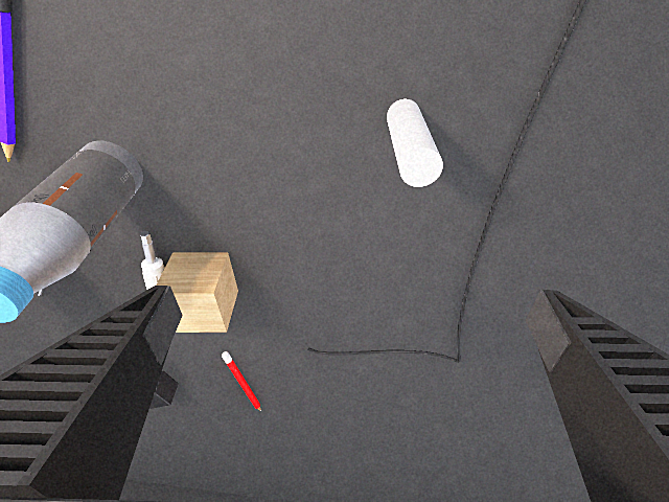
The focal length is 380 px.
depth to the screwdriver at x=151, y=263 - 33.9 centimetres
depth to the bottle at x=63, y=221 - 21.6 centimetres
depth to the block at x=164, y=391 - 47.0 centimetres
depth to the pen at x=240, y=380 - 47.7 centimetres
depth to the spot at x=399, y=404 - 52.8 centimetres
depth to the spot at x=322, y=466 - 68.0 centimetres
